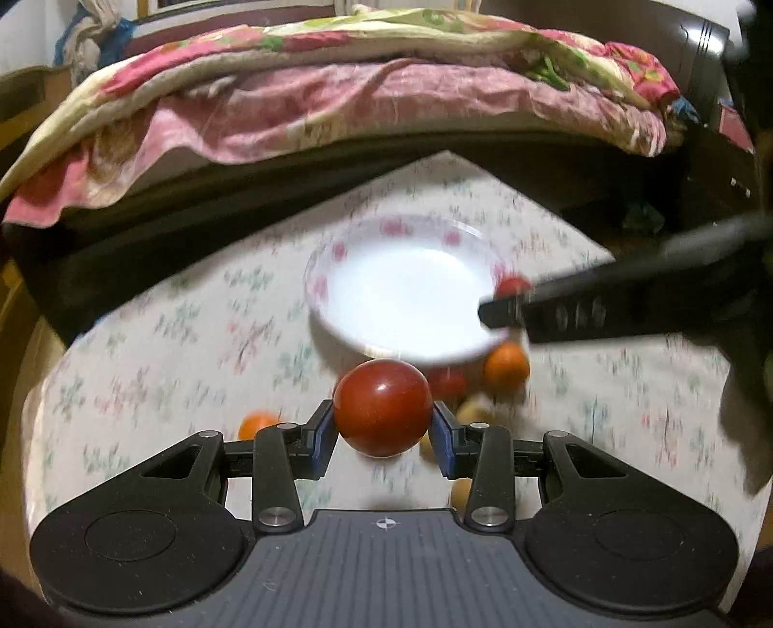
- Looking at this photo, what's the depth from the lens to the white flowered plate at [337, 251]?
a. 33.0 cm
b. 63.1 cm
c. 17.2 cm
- a
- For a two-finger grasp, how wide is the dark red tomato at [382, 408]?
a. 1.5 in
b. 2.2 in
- a
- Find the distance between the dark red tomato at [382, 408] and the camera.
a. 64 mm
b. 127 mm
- b
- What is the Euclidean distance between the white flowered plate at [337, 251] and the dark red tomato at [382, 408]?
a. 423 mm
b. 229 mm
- b
